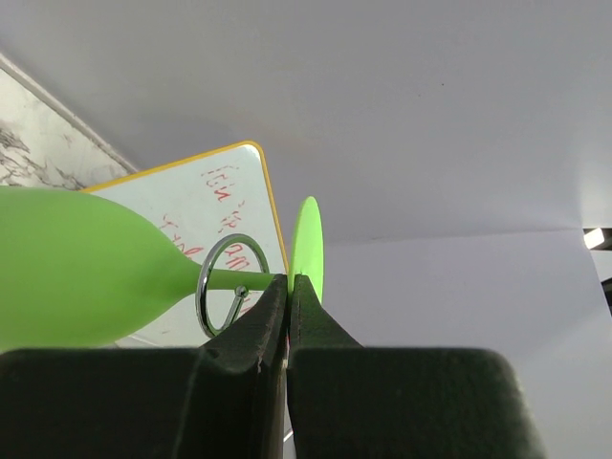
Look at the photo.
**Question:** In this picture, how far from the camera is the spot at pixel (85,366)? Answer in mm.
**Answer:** Roughly 33 mm from the viewpoint.

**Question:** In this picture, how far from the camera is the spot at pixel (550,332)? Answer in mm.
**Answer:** Roughly 885 mm from the viewpoint.

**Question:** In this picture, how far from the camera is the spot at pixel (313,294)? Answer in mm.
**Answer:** Roughly 119 mm from the viewpoint.

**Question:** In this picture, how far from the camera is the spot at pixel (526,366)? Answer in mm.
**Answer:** Roughly 871 mm from the viewpoint.

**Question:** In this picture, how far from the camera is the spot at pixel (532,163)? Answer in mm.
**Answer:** Roughly 628 mm from the viewpoint.

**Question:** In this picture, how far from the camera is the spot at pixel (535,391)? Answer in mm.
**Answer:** Roughly 850 mm from the viewpoint.

